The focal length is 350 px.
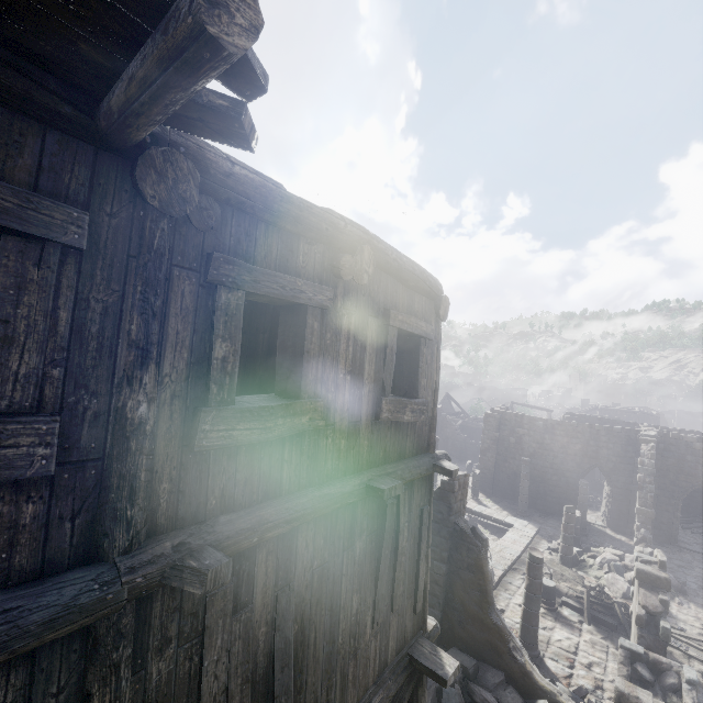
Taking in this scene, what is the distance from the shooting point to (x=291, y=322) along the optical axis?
350cm

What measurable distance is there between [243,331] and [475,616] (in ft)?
35.6

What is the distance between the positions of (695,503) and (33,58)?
41763mm

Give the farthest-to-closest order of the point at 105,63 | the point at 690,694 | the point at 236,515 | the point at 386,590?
1. the point at 690,694
2. the point at 386,590
3. the point at 236,515
4. the point at 105,63

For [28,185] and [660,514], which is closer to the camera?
[28,185]

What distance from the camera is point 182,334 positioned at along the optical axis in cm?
249

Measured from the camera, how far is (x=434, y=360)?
5.67 metres

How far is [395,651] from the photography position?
500cm

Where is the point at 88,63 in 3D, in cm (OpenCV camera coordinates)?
(-130, -142, 173)

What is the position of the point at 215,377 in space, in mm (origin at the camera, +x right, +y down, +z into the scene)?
(-1019, 194, 2641)

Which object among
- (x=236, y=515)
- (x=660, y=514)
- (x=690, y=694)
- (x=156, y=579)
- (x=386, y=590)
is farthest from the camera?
(x=660, y=514)

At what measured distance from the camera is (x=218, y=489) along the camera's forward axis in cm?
272

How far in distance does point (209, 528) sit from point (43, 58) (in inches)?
115

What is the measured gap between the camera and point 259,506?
9.75 ft

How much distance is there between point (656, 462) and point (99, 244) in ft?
99.8

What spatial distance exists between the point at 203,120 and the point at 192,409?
185cm

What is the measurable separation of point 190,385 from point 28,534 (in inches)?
44.8

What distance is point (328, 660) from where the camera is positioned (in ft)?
12.2

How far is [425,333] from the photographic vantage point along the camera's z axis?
17.0ft

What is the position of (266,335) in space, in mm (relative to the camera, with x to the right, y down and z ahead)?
(-1336, -250, 5516)

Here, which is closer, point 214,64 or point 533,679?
point 214,64

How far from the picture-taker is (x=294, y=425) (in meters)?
3.23

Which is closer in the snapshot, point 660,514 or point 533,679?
point 533,679
